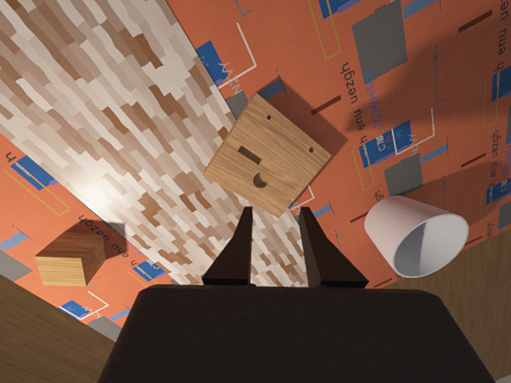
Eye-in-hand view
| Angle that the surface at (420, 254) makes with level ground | 82° |
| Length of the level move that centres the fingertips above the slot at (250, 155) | 32 mm |
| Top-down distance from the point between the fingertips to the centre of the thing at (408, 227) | 220 mm |
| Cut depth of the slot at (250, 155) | 8 mm |
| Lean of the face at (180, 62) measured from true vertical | 90° |
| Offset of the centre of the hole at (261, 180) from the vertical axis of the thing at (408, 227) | 220 mm |
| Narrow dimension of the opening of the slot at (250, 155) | 8 mm |
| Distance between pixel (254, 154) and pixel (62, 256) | 233 mm |
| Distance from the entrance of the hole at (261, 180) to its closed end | 8 mm |
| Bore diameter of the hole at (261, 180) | 20 mm |
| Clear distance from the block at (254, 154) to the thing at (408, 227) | 119 mm |
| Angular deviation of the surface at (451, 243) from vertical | 7° |
